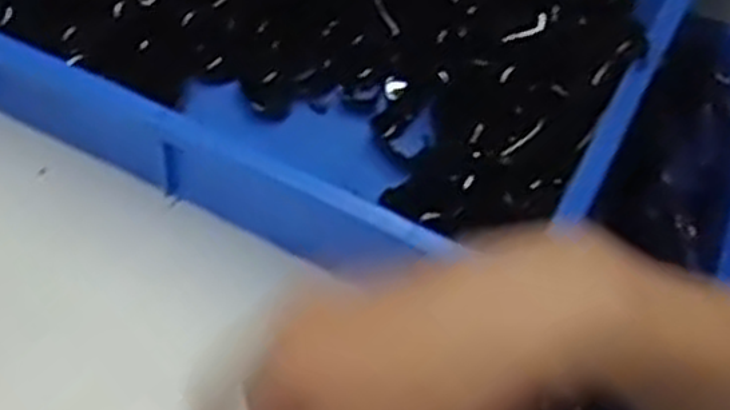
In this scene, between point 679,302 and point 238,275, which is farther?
point 238,275

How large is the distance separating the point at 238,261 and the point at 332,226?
6.6 cm

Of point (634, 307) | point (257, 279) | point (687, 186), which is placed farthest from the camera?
point (687, 186)

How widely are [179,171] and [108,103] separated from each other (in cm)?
5.6

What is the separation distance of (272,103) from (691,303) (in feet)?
1.25

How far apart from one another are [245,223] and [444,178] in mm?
119

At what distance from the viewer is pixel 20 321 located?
54.2cm

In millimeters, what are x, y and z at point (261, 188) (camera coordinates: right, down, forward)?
(-56, -9, 537)

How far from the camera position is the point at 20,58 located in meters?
0.57

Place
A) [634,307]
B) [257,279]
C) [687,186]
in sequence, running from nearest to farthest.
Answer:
[634,307] < [257,279] < [687,186]

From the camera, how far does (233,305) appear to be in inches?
21.09

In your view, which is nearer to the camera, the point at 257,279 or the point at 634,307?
the point at 634,307

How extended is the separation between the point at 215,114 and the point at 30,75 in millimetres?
122

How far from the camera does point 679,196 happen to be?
888mm

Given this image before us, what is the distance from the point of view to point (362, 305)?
0.33m

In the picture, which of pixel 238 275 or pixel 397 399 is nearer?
pixel 397 399

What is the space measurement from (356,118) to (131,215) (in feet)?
0.52

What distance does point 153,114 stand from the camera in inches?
21.41

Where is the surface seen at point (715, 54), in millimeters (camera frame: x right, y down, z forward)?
(342, -149, 1015)

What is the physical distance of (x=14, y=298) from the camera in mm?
553

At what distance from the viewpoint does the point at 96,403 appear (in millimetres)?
504

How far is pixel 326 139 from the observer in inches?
24.97

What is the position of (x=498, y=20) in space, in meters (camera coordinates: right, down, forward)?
(0.083, -0.116, 0.636)
